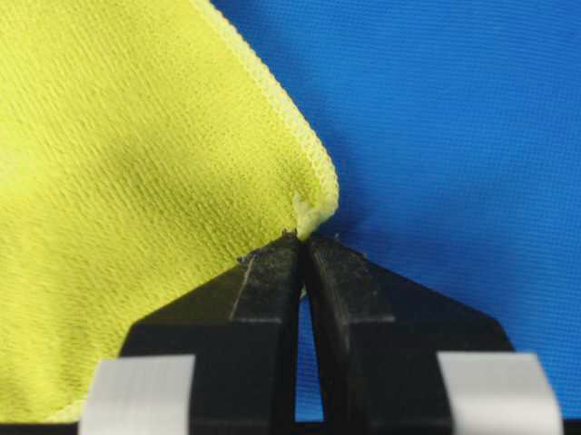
Input: What's the camera's distance to the towel at 137,200?
Options: 29.6 centimetres | 17.3 centimetres
Output: 17.3 centimetres
Input: What's the distance from my viewpoint to point 228,166?
Options: 37.1 centimetres | 17.4 centimetres
Output: 17.4 centimetres
Input: Is distance camera to point 293,62 smaller than 8.5 centimetres?
Options: Yes | No
Output: No
